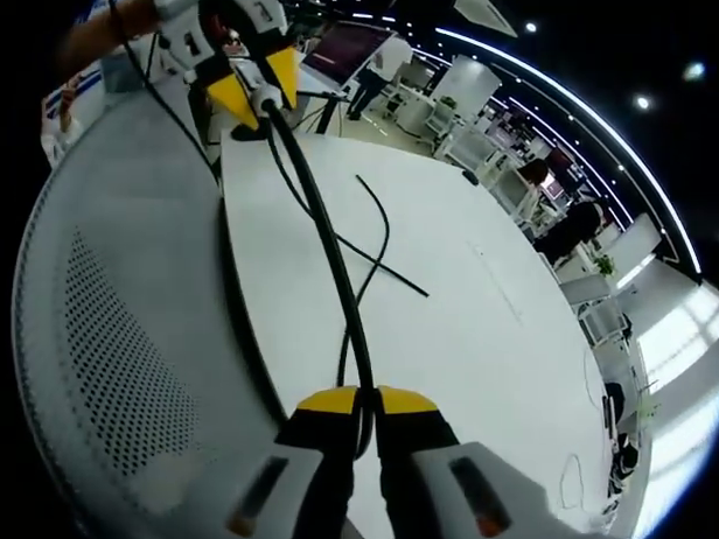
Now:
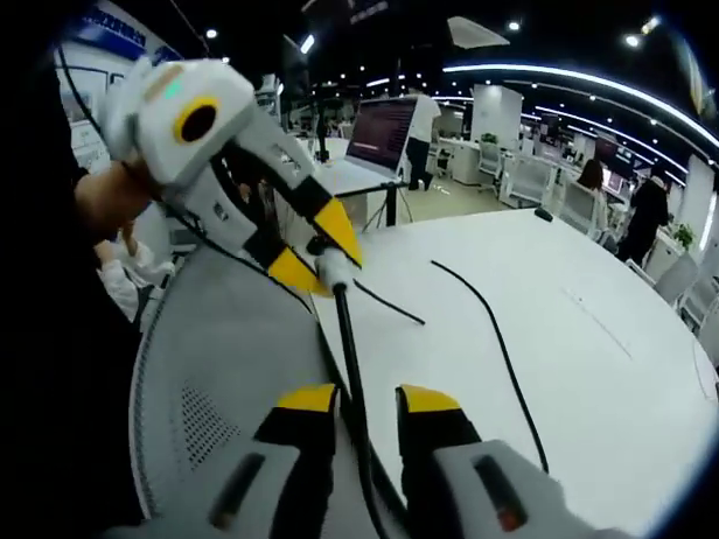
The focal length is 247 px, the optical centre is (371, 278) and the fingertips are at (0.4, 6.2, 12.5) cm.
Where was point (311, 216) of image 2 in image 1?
[263, 56]
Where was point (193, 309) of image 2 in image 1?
[108, 155]
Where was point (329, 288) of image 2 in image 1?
[258, 106]
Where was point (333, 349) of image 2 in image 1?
[231, 233]
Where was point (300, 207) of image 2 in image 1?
[257, 50]
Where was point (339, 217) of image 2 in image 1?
[287, 62]
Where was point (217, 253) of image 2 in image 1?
[151, 101]
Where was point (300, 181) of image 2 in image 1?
[267, 29]
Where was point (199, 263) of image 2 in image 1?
[130, 108]
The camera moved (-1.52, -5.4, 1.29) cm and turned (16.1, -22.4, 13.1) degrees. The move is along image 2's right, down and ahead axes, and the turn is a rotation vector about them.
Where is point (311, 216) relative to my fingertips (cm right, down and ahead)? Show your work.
Same point in image 1: (263, 56)
Lens distortion: too large to triangulate
Estimated depth ~ 15.0 cm
Right of the camera ~ -3.8 cm
Down from the camera ~ -4.0 cm
Offset = (right, down, depth) - fingertips = (-3.8, -4.0, 15.0) - (0.4, 6.2, 12.5) = (-4.2, -10.2, 2.5) cm
Is that point where the fingertips would close? no
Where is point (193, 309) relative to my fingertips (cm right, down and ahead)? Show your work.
Same point in image 1: (108, 155)
Lens distortion: too large to triangulate
Estimated depth ~ 16.5 cm
Right of the camera ~ -14.8 cm
Down from the camera ~ 2.6 cm
Offset = (right, down, depth) - fingertips = (-14.8, 2.6, 16.5) - (0.4, 6.2, 12.5) = (-15.2, -3.6, 4.0) cm
Is that point where the fingertips would close? no
